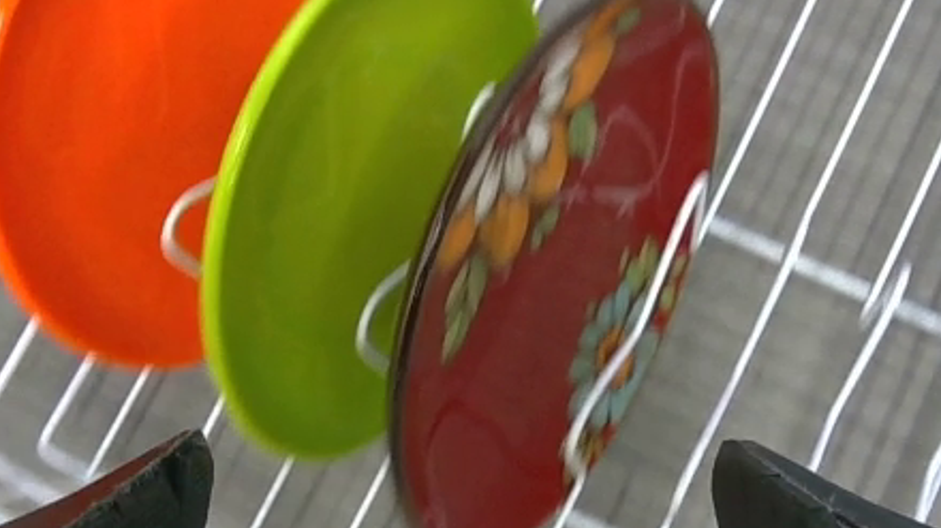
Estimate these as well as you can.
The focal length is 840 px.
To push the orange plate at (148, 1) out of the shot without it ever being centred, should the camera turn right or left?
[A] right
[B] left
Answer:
A
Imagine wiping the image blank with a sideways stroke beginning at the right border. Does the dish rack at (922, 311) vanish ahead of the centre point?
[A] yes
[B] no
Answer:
A
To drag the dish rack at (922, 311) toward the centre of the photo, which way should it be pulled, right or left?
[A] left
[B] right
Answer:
A
